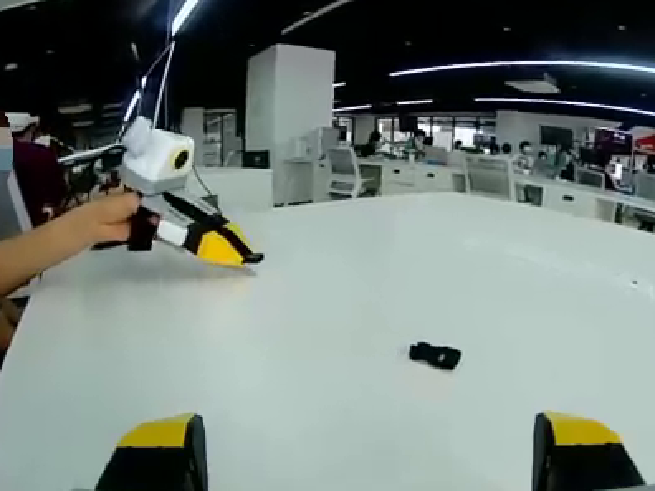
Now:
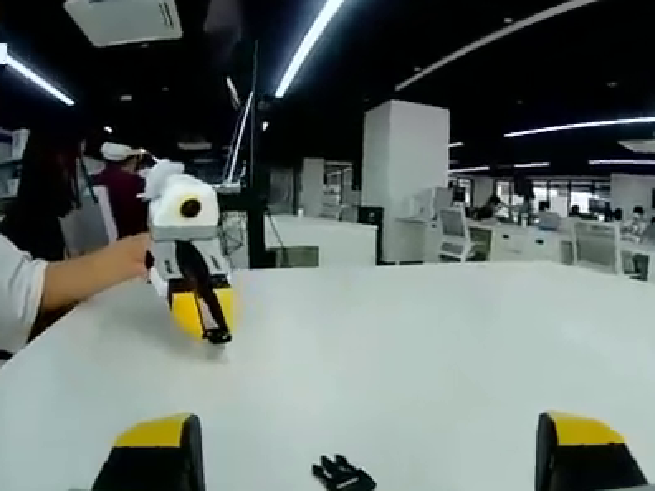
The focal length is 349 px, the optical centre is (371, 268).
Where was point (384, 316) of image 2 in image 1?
[354, 243]
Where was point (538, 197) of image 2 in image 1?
[423, 133]
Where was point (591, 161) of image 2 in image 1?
[476, 98]
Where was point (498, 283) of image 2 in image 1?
[426, 211]
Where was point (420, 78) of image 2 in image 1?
[309, 21]
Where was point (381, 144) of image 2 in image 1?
[265, 89]
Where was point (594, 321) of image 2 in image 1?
[523, 237]
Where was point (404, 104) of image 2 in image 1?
[289, 48]
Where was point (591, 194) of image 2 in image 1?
[475, 129]
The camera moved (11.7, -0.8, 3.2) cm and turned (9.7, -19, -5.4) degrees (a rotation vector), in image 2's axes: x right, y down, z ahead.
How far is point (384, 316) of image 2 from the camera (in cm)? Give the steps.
Match in image 1: (354, 243)
Lens distortion: small
Without the rotation = (354, 243) rotated by (-9.7, 19, 5.4) degrees = (472, 307)
Disparity in x = 472 - 384 = 88 px
Pixels from centre = 472 - 371 = 101 px
Depth = (focal length * move right - pixels from centre * move ahead) / disparity = (349 * 11.7 - 101 * 3.2) / 88 = (4083.3 - 323.2) / 88 = 3760.1 / 88 = 42.7 cm
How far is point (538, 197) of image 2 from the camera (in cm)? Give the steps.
Match in image 1: (423, 133)
Lens distortion: too large to triangulate
Estimated depth: about 504.9 cm
